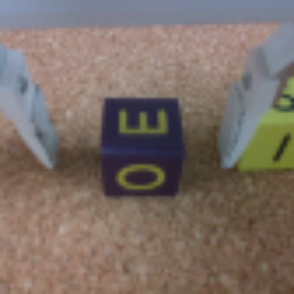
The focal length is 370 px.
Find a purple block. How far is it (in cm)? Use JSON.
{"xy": [141, 148], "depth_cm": 15.5}
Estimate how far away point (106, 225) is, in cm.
16.7
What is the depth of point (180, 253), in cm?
16.0
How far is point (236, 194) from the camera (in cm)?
18.1
